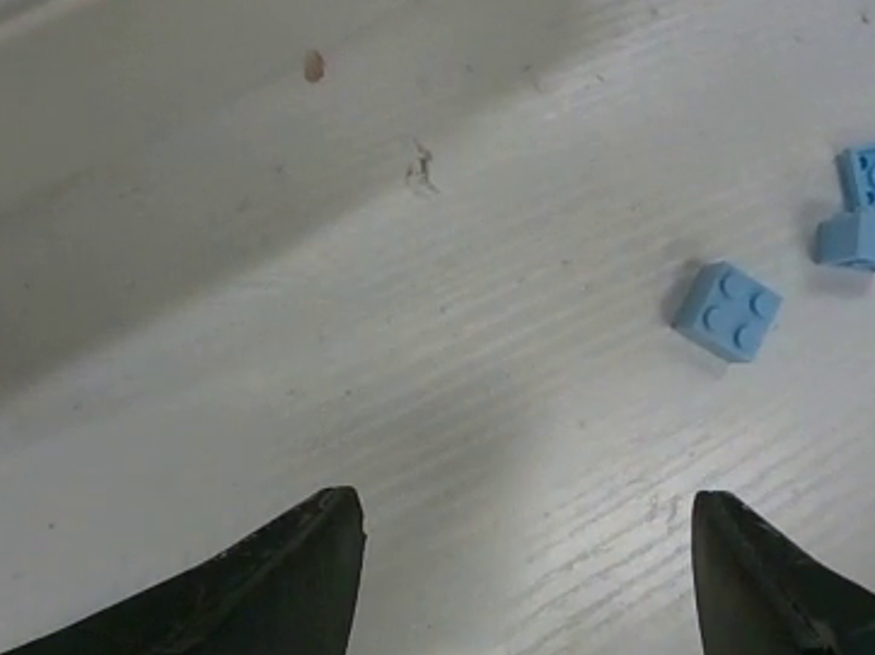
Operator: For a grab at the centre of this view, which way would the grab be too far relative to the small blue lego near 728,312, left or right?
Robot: left
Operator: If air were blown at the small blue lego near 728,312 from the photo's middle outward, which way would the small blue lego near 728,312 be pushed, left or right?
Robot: right
